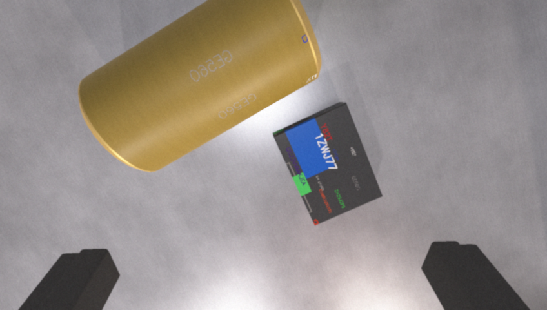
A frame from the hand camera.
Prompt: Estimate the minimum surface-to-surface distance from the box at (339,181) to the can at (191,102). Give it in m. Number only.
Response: 0.02

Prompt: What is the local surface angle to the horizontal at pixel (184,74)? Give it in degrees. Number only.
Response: 4

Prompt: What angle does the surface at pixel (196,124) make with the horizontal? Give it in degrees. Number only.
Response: 41

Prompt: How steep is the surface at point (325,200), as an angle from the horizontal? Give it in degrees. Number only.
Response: 0

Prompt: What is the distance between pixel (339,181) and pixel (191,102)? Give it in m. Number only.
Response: 0.12

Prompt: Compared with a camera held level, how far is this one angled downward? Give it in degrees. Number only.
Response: 77

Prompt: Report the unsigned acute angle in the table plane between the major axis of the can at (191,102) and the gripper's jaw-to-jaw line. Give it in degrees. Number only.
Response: 29

